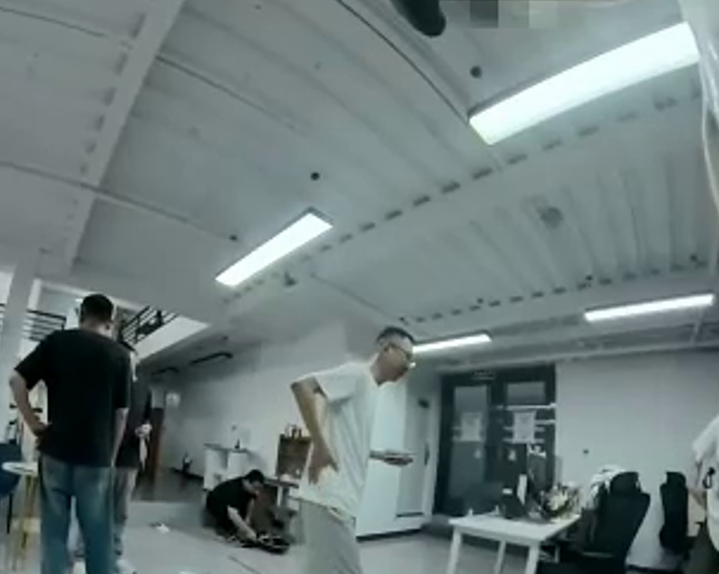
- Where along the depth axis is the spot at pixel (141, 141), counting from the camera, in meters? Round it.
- 2.06 m
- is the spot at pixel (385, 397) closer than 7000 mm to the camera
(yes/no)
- yes
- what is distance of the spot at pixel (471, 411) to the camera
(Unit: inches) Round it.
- 239 in
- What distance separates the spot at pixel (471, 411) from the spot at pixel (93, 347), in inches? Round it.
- 233 in
